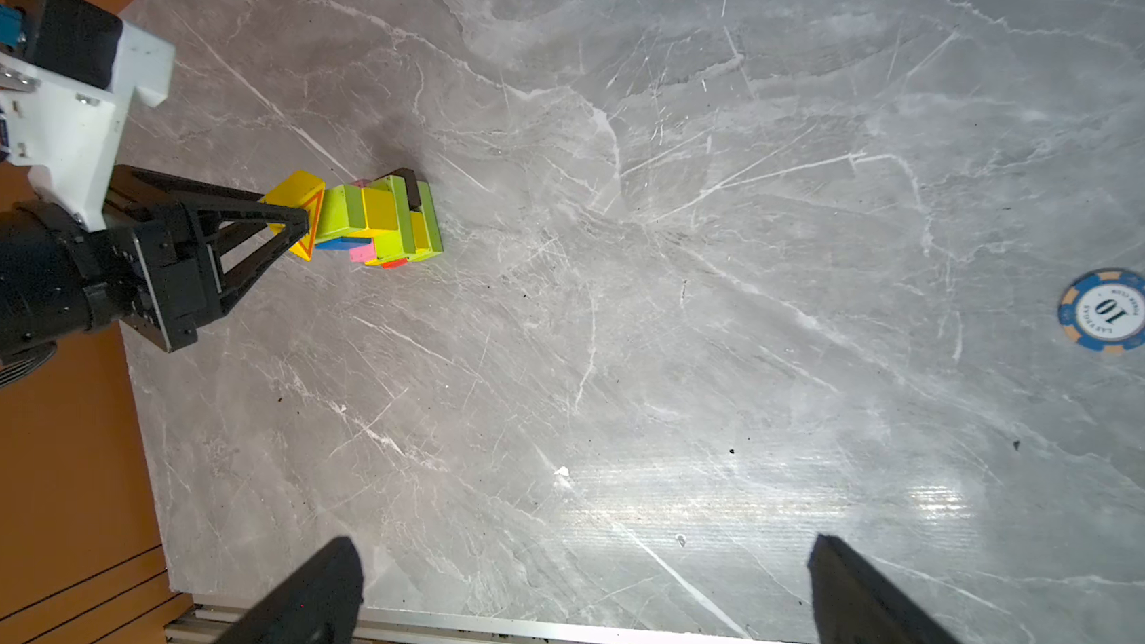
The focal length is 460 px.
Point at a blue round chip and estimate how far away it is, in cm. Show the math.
Pixel: (1111, 305)
Edge pixels: (1111, 269), (1111, 351)
Apparent size = 351 − 269 = 82 px
Physical size ≈ 4.1 cm
Distance = focal length × physical size ÷ apparent size = 460 × 4.1 ÷ 82 = 23.0 cm
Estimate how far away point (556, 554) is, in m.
0.38
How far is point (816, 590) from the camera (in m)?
0.09
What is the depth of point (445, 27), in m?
0.39
